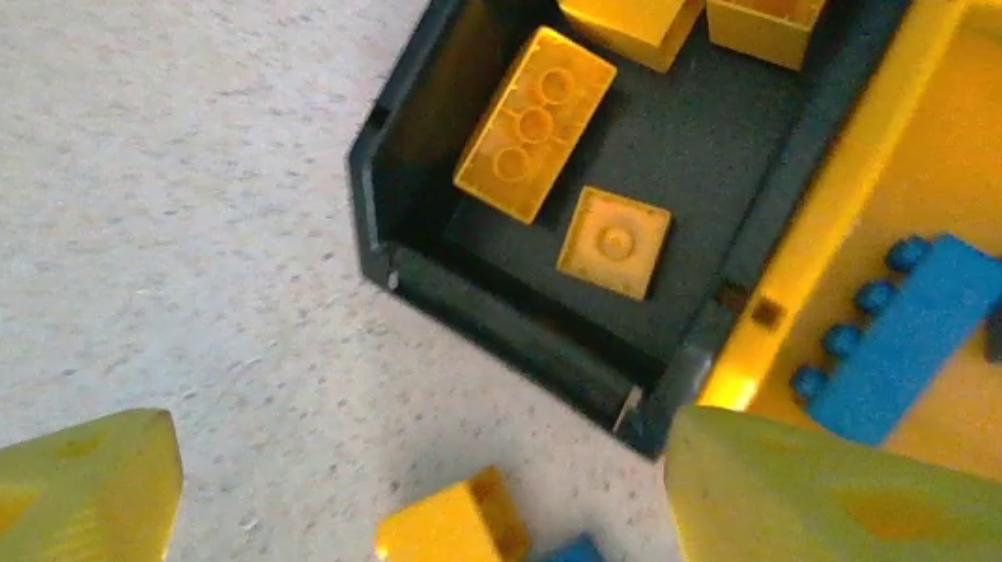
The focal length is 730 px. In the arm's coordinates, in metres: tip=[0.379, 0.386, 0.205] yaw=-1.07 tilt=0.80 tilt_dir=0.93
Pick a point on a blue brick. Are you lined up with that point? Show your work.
Blue brick: pixel (954, 286)
Going straight down, the gripper lands at: (606, 394)
Error right in the picture ≈ 0.093 m
Error up in the picture ≈ 0.029 m
Picture right, in the arm's axes = (cos(yaw), sin(yaw)) = (cos(-1.07), sin(-1.07)) = (0.480, -0.877)
Picture up, in the arm's axes = (-sin(yaw), cos(yaw)) = (0.877, 0.480)
Move = error right * picture right + error up * picture up = 0.093 * (0.480, -0.877) + 0.029 * (0.877, 0.480) = (0.070, -0.068) m
New position = tip + move = (0.379, 0.386) + (0.070, -0.068) = (0.449, 0.318) m
Length of the move = sqrt(0.070^2 + (-0.068)^2) = 0.098 m
Lined up (within 0.02 m)? 0.098 >= 0.02, so no
